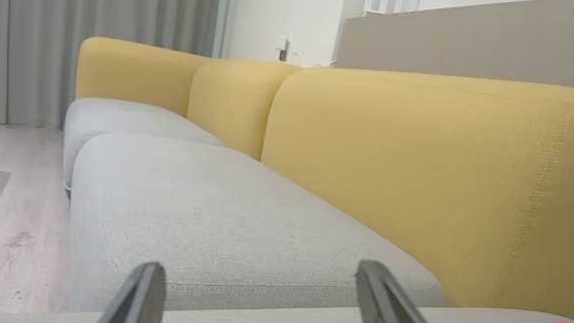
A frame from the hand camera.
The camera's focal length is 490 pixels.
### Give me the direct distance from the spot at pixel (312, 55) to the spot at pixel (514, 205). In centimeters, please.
152.2 centimeters

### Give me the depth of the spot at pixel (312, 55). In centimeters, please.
218.6 centimeters

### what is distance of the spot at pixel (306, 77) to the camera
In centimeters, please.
158.8 centimeters

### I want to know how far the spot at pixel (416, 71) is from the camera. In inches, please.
60.8 inches

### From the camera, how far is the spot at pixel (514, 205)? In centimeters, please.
77.6 centimeters

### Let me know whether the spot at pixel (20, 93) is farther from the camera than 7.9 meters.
no

